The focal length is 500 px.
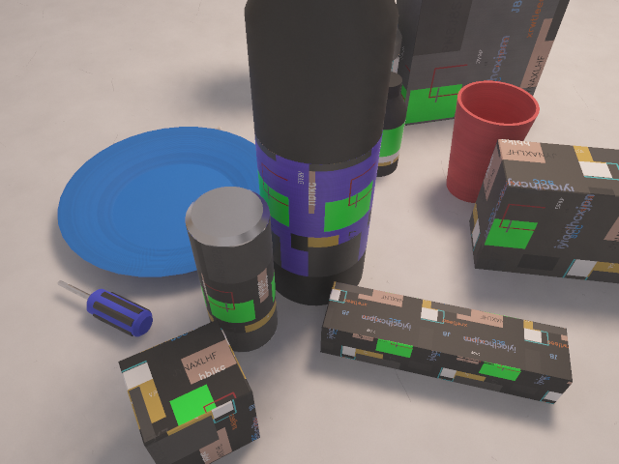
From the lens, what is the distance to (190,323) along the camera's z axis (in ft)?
1.36

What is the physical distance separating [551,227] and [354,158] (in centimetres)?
19.6

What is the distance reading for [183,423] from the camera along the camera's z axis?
285 millimetres

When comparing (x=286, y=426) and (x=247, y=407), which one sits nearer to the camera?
(x=247, y=407)

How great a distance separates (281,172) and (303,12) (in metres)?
0.10

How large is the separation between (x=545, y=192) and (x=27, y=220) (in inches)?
18.45

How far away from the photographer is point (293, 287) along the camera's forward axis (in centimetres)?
41.6

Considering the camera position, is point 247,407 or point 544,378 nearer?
point 247,407

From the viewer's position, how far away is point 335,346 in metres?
0.39

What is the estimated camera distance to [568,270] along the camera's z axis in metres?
0.44

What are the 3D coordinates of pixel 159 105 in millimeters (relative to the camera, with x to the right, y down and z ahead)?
(-187, -157, 628)

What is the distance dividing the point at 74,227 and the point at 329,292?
0.24 metres

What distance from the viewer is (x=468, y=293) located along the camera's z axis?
43.8cm

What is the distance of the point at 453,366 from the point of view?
366 mm

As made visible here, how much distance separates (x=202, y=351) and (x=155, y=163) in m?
0.29

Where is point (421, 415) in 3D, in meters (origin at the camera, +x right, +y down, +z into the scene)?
(0.081, 0.133, 0.364)

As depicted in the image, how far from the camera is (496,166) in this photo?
0.42 metres

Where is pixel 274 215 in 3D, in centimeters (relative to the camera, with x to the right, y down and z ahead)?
(-2.6, -1.2, 36.6)

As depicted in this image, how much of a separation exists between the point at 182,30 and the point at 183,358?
605 mm

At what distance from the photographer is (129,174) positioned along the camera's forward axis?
1.739 ft
